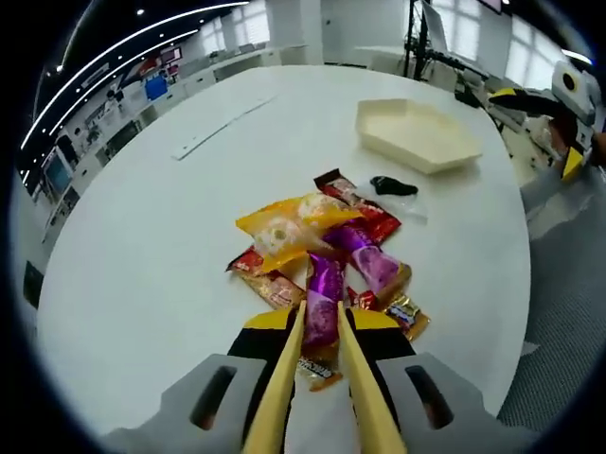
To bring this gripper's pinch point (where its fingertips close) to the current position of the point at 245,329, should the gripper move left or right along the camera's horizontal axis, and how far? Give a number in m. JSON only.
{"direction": "left", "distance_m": 0.030}

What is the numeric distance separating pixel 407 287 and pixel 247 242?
15.5 cm

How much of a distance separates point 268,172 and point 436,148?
0.846ft

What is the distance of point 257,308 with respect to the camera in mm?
151

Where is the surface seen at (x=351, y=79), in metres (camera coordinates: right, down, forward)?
(0.105, -0.451, 0.504)

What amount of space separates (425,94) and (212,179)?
606 mm

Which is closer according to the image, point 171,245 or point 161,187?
point 171,245

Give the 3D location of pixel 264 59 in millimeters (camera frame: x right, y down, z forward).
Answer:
(-749, -2302, 2017)

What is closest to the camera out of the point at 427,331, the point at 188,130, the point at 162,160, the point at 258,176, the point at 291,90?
the point at 427,331

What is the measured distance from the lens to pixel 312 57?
3.02 metres

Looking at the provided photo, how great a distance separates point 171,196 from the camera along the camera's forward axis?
0.800 ft

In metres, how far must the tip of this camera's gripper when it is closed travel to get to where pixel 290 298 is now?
0.03

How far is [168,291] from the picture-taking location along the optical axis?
0.16 metres

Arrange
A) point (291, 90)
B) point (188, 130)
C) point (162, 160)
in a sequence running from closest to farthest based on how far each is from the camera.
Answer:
point (162, 160), point (188, 130), point (291, 90)

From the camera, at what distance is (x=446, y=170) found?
23.4cm

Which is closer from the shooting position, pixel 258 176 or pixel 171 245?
pixel 171 245

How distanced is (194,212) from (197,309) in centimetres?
12.6

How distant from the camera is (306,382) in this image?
0.374ft

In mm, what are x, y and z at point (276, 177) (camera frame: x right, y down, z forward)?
(-51, -58, 241)

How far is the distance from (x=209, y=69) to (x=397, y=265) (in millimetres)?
2860

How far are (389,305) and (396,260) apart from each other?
37mm

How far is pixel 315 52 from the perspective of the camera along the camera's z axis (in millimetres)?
2991

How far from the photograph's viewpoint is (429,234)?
0.18 meters

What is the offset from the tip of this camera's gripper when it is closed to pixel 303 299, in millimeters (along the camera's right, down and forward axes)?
(-9, 7, 19)

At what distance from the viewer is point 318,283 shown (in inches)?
5.43

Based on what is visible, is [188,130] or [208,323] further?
[188,130]

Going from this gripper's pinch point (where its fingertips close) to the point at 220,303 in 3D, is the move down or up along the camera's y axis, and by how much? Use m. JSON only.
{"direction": "down", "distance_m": 0.021}
